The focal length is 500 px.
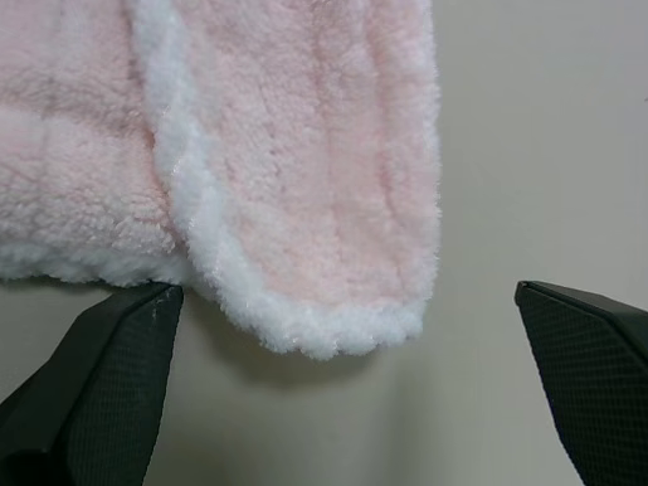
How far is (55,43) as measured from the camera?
7.5 cm

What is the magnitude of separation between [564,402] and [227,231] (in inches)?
2.56

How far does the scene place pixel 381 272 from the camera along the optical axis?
0.11 meters

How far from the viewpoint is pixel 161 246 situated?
0.09 meters

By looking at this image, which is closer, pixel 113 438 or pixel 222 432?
pixel 113 438

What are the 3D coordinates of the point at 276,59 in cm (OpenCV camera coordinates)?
(-1.0, -3.8, 10.2)

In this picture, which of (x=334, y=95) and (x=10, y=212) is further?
(x=334, y=95)

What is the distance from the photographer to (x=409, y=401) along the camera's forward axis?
14.5 centimetres

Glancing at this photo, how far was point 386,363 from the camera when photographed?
0.14 m

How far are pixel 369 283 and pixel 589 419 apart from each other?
0.157ft

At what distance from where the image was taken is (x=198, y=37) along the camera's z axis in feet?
0.29

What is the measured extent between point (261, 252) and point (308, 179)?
21mm

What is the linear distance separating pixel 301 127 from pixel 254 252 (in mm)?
30

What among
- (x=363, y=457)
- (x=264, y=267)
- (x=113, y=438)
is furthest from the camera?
(x=363, y=457)

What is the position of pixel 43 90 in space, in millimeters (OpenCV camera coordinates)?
(-43, -23, 73)

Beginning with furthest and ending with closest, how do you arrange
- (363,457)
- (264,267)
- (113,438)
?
(363,457)
(264,267)
(113,438)

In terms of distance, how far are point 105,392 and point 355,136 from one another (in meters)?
0.07

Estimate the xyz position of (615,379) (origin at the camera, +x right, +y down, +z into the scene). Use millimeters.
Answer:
(41, 19, 72)

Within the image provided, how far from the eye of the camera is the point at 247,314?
86 mm

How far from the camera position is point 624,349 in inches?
2.77

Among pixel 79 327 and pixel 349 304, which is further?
pixel 349 304

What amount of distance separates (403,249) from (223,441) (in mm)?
58

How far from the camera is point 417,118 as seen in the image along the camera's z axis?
11.1 cm
